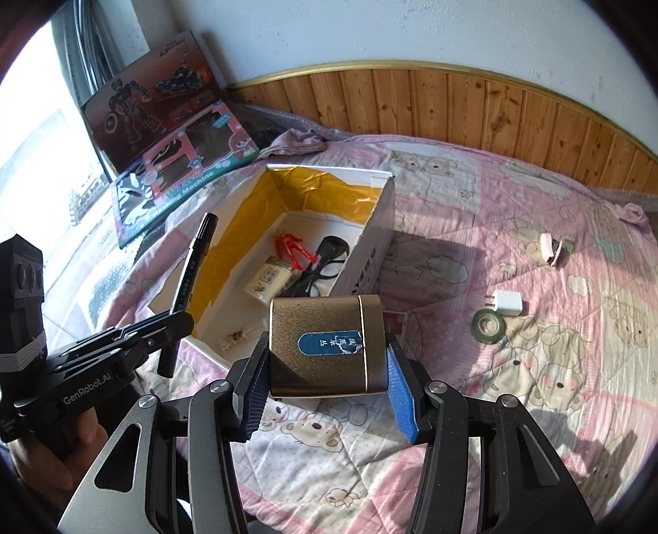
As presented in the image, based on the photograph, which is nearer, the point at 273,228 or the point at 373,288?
the point at 373,288

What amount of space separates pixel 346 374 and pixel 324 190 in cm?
35.0

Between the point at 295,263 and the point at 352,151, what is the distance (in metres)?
0.396

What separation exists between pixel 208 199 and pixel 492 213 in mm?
619

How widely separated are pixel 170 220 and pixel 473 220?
2.260 feet

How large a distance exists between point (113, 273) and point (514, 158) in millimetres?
1093

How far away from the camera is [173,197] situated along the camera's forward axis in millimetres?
573

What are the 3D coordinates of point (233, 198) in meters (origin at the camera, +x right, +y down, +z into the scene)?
(-0.147, -0.117, 0.374)

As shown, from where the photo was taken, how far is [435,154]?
0.538m

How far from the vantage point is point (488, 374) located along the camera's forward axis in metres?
0.249

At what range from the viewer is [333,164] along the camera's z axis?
0.592 metres

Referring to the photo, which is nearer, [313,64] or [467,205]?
[467,205]

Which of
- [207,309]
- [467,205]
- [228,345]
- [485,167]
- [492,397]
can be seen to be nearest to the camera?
[492,397]

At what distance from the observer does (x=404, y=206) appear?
1.482ft

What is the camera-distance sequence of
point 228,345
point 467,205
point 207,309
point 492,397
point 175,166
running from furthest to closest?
point 175,166, point 467,205, point 207,309, point 228,345, point 492,397

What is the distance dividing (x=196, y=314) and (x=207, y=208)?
0.984 ft

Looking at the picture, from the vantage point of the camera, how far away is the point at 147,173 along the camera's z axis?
0.601m

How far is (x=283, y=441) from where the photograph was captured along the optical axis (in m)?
0.248

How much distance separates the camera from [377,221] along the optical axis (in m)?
0.298

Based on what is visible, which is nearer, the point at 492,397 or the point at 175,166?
the point at 492,397

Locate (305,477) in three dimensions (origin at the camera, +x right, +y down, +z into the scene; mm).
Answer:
(-23, 239, 222)

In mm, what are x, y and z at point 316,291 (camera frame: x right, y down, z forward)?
(-14, 28, 373)

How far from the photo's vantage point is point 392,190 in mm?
331
